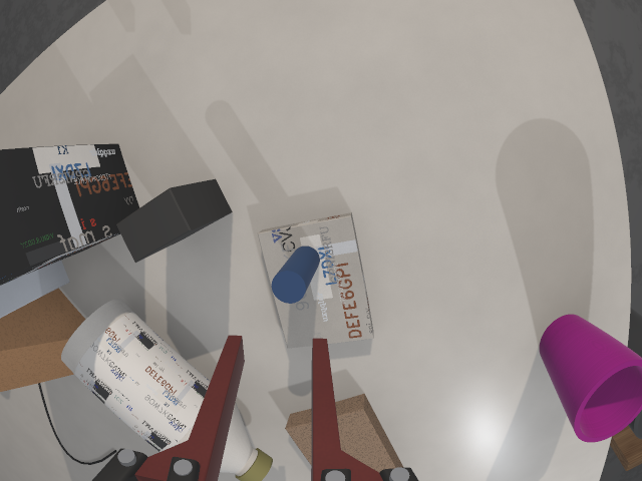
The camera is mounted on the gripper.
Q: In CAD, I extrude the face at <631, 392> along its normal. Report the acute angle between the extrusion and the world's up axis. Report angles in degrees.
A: 86
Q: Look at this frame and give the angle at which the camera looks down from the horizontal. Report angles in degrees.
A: 74
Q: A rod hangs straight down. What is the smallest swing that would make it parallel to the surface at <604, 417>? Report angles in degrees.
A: 5
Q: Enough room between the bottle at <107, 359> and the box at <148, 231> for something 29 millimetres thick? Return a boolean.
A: true
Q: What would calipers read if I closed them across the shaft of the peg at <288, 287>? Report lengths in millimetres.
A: 16
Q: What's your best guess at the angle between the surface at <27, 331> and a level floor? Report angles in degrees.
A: 90
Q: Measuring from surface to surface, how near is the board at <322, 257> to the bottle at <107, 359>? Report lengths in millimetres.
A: 62
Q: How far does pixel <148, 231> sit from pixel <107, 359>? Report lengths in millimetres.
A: 98
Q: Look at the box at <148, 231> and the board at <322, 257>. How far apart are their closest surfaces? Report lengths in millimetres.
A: 22
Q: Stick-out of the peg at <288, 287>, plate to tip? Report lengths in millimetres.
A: 46
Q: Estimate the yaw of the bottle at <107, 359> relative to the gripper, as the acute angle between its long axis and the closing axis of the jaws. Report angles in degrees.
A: 39
